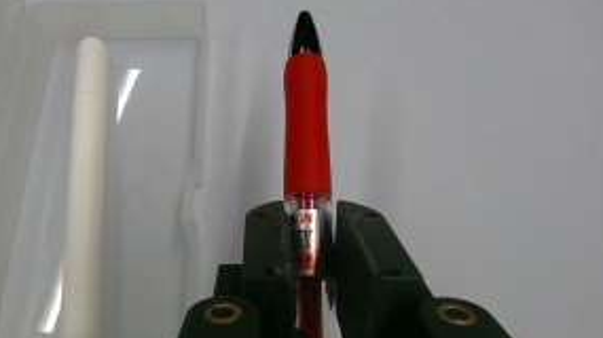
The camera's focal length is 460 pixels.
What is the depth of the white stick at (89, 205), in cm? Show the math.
Real span ≈ 1.1 cm
Edges: (69, 205), (103, 206)
Span in the image = √((103 − 69)² + (206 − 205)²) = 34 px
Distance = focal length × real span / span in the image = 460 × 1.1 / 34 = 14.9 cm
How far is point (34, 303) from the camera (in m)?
0.159
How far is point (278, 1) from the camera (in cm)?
21.1
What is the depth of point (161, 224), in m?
0.170
